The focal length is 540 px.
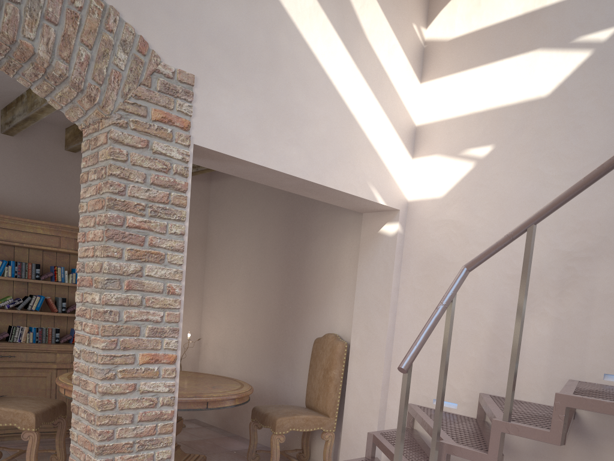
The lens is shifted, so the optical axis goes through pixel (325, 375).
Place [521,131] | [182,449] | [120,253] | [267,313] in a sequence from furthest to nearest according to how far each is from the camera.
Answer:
1. [267,313]
2. [182,449]
3. [521,131]
4. [120,253]

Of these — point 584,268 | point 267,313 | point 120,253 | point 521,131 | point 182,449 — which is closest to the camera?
point 120,253

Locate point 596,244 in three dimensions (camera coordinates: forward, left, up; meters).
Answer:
(3.24, -1.62, 0.79)

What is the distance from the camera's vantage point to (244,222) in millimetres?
5788

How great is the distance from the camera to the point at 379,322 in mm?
4341

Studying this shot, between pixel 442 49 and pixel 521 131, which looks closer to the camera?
pixel 521 131

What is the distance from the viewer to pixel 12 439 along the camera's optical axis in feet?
16.2

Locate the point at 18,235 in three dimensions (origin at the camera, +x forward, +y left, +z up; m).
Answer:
(4.75, 2.68, 1.23)

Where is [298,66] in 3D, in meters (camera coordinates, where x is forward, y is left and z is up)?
(3.34, 0.16, 1.90)

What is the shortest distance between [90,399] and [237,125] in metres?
1.74

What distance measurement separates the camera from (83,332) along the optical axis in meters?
2.93

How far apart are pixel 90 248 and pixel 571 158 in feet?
9.39

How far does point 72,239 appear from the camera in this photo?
500 centimetres

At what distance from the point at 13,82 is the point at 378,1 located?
2.75 meters

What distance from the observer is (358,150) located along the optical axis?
12.4 ft

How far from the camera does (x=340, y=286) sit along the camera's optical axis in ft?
15.6

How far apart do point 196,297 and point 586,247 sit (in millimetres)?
4333

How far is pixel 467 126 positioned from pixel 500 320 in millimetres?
1407

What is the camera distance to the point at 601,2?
3.20m

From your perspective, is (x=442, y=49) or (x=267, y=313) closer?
(x=442, y=49)

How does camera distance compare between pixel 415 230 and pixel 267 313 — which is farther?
pixel 267 313

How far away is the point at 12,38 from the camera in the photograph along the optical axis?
229cm

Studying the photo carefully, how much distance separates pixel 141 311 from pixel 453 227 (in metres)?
2.30
